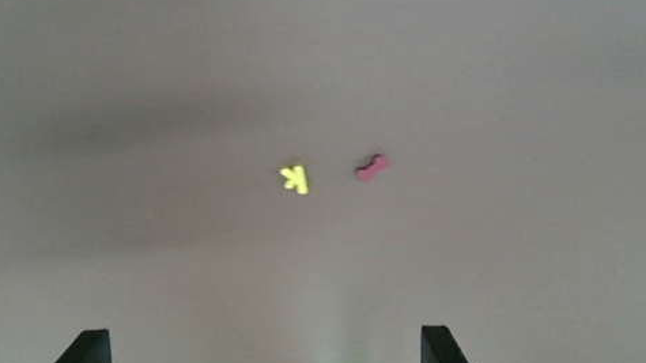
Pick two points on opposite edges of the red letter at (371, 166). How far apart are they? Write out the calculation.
Real size: about 3.6 cm
Endpoints: (359, 177), (386, 155)
Apparent size = sqrt((386 - 359)^2 + (177 - 155)^2) = 35 px
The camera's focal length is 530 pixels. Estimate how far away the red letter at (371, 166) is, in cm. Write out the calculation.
Distance from the camera = focal length * real size / apparent size = 530 * 3.6 / 35 = 54.5 cm
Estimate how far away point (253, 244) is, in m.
0.588
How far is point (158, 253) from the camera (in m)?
0.581
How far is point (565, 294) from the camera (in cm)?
65.9
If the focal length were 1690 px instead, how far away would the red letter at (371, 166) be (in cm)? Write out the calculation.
Distance from the camera = focal length * real size / apparent size = 1690 * 3.6 / 35 = 173.8 cm
